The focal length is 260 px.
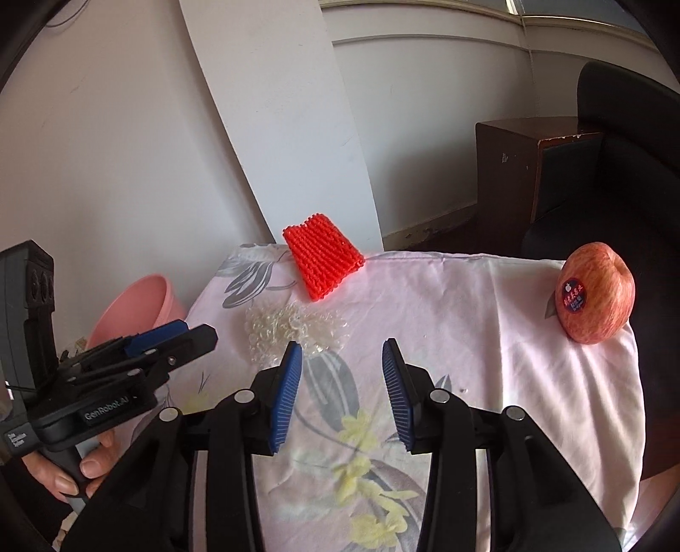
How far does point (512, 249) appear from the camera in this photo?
54.5cm

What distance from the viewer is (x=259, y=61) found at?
1.225 ft

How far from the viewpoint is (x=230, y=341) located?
263 millimetres

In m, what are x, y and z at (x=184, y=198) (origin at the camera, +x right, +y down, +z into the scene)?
(-0.426, -0.220, 0.594)

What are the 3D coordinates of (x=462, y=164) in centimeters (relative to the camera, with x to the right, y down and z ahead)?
(49.1, -47.3, 91.2)

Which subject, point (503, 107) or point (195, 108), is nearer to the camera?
point (195, 108)

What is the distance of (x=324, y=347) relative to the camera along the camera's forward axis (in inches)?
9.03

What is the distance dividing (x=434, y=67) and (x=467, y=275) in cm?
86.6

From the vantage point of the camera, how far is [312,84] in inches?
17.24

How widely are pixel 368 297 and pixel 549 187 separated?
504mm

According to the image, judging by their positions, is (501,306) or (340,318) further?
(340,318)

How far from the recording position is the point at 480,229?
0.634 m

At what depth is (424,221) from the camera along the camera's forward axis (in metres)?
1.028

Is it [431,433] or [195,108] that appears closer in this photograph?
[431,433]

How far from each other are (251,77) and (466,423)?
60.3 cm

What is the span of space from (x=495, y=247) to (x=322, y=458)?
65.4 centimetres

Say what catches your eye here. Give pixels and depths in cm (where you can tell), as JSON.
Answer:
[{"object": "white board", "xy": [276, 118], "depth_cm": 46.4}, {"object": "red sleeve", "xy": [322, 260], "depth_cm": 27.2}, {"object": "cloth", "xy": [468, 360], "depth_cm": 18.3}, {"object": "pink bin", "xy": [136, 310], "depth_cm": 37.6}, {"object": "sticker", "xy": [573, 296]}, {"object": "bubble wrap", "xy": [293, 328], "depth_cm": 25.4}]

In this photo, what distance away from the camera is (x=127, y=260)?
619 mm
